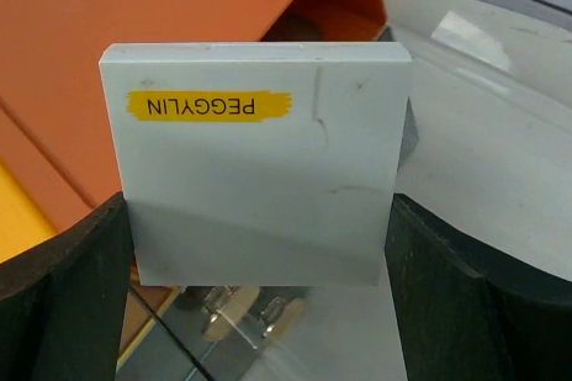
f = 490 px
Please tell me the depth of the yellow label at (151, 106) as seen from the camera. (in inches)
I'd say 5 in.
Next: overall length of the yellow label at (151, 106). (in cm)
It's about 4 cm long.
